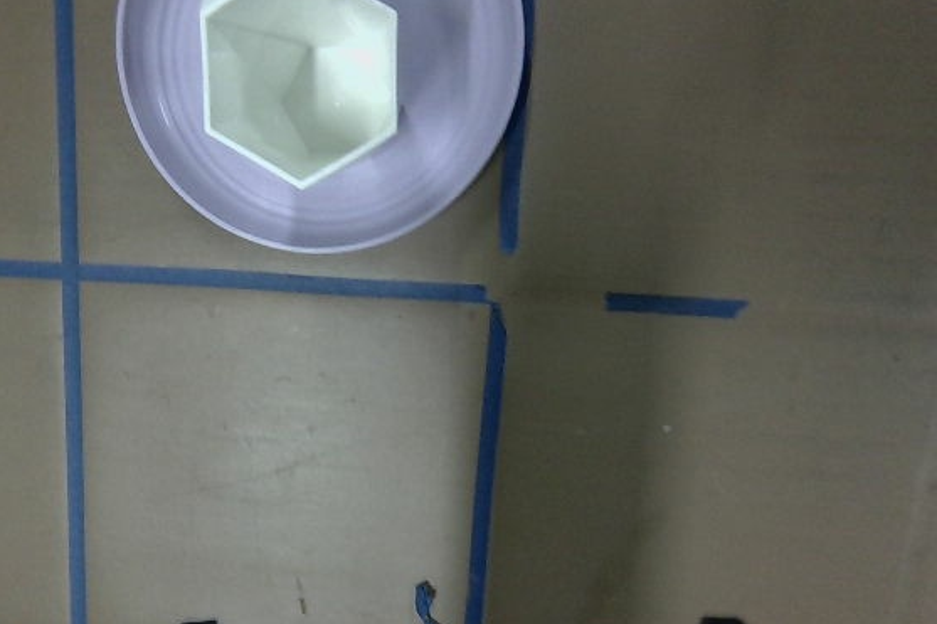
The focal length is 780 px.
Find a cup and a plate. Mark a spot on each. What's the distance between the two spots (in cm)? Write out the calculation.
Cup: pixel (303, 84), depth ≈ 40.1 cm
Plate: pixel (449, 152), depth ≈ 39.8 cm
Gap across the image ≈ 8.3 cm
Depth gap = 40.1 - 39.8 = 0.3 cm
Distance = sqrt(gap across the image^2 + depth gap^2) = sqrt(8.3^2 + 0.3^2) = 8.3 cm
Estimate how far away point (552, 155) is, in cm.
40.5
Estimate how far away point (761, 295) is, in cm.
41.3
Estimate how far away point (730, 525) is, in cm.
44.0
